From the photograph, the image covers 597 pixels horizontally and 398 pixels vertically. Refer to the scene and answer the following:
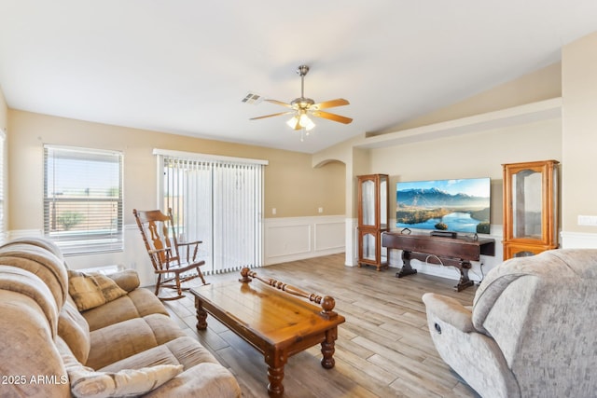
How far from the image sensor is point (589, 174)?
10.2 ft

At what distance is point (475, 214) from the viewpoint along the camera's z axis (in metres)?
4.38

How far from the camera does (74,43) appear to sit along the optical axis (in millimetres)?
2488

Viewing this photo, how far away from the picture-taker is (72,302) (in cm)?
210

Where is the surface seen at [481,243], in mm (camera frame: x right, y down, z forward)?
(2589, 633, 4043)

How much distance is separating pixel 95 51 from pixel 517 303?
12.1 feet

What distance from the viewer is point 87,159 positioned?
3947 mm

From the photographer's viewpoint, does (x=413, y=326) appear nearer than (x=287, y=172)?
Yes

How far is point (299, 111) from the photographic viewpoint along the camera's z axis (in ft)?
9.95

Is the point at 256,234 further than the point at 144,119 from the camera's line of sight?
Yes

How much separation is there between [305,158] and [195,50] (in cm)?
385

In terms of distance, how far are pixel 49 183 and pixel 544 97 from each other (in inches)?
263

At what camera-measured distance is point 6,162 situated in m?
3.31

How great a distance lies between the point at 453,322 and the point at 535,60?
12.3 feet

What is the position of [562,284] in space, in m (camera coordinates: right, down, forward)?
(1.30, 0.42, 1.41)

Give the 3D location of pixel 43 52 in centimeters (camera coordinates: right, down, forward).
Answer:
(-229, -131, 257)

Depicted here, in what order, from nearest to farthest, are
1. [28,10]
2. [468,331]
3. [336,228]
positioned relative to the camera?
[468,331], [28,10], [336,228]

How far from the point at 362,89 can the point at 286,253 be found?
11.9 ft

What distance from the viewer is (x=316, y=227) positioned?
6602mm

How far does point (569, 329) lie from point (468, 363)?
23.4 inches

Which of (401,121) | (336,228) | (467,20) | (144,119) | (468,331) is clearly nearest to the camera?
(468,331)

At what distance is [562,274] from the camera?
1.41 m
